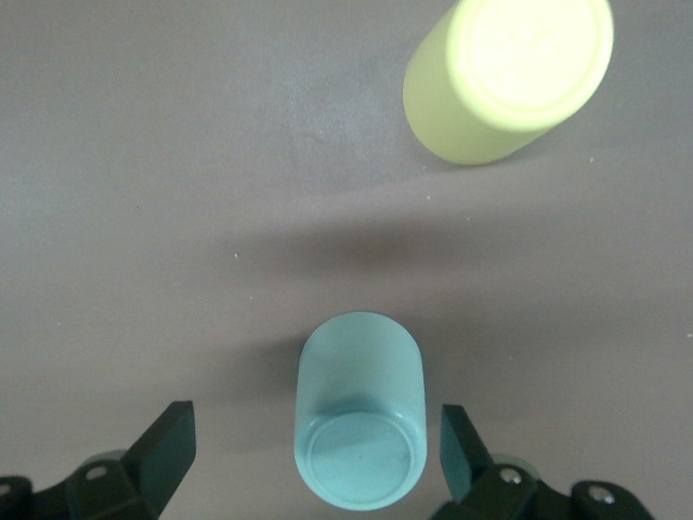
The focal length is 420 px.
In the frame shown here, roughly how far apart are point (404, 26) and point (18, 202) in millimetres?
240

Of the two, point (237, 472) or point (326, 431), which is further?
point (237, 472)

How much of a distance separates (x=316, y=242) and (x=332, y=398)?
0.094m

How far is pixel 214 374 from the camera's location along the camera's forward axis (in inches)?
10.20

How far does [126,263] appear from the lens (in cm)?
24.8

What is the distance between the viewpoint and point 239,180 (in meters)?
0.235

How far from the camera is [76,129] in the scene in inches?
9.18

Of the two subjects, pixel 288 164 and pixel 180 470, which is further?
pixel 288 164

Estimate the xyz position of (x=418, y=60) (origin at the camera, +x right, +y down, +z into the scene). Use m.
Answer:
(0.032, -0.092, 0.191)

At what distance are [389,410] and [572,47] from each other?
14.8 cm

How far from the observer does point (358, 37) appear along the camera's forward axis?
21.7cm

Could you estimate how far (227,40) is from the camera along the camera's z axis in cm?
22.0

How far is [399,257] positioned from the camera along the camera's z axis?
0.239 meters

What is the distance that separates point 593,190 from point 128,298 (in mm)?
275

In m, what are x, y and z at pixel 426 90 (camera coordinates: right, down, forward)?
(0.033, -0.073, 0.179)

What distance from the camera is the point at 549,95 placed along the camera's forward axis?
0.143 m

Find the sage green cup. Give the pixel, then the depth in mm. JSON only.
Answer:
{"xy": [360, 423], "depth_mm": 170}

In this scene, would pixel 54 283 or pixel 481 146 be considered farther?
pixel 54 283
